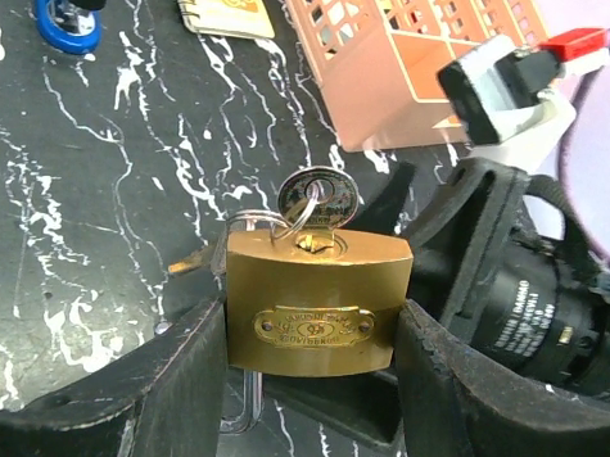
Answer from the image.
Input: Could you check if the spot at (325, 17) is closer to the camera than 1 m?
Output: Yes.
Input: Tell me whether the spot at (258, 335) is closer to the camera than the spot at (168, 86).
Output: Yes.
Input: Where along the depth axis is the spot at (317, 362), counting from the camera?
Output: About 0.133 m.
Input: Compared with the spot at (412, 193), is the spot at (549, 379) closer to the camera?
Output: Yes.
